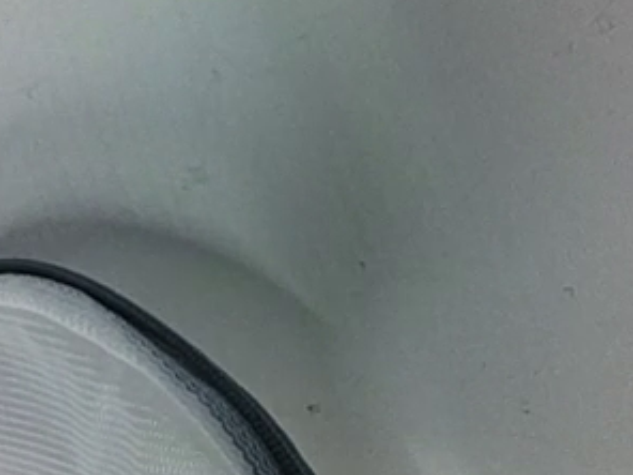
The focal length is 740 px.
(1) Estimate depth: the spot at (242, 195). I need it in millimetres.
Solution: Estimated at 118 millimetres.
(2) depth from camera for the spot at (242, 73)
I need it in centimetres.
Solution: Around 11.2 centimetres.
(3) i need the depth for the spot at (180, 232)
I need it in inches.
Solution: Close to 4.9 inches.
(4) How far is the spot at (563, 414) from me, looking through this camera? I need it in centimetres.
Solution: 10.1 centimetres from the camera.
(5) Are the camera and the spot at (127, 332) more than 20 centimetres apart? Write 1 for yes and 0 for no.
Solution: 0
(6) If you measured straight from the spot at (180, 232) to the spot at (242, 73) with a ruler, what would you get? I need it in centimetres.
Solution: I'd say 3.0 centimetres.
